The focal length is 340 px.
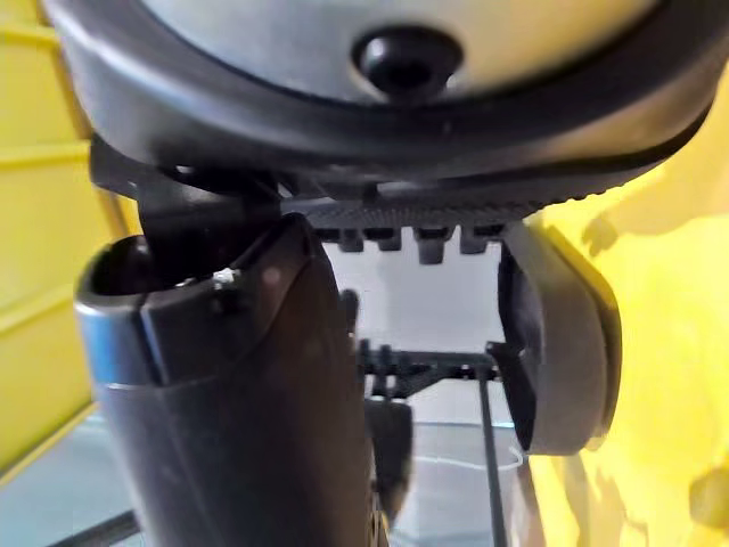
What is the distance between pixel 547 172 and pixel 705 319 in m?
0.109

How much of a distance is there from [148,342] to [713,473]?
0.564 ft

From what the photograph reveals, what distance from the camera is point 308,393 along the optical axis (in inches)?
2.60

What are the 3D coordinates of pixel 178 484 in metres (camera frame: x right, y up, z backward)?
(-0.032, -0.034, -0.056)

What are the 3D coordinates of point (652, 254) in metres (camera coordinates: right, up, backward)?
(0.126, 0.011, -0.155)

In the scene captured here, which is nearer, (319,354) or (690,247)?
(319,354)

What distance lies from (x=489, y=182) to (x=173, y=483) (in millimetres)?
76

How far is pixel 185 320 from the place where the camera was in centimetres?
4.9

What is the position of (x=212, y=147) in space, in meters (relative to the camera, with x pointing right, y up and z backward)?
(-0.027, 0.022, -0.059)

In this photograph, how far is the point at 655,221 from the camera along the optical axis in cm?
15.1

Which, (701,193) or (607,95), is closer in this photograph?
(607,95)

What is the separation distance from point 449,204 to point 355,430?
55 millimetres

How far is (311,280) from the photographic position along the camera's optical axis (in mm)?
68

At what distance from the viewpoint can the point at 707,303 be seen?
121mm

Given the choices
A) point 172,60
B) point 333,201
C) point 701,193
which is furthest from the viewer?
point 701,193

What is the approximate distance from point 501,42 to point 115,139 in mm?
65

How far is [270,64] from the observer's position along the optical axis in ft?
0.166

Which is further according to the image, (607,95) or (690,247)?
(690,247)

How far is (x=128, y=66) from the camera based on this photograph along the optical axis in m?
0.051

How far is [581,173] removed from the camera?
0.065m

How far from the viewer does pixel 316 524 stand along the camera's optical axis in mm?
71

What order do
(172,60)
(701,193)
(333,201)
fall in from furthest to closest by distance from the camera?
(701,193)
(333,201)
(172,60)

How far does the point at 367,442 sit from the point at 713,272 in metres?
0.132
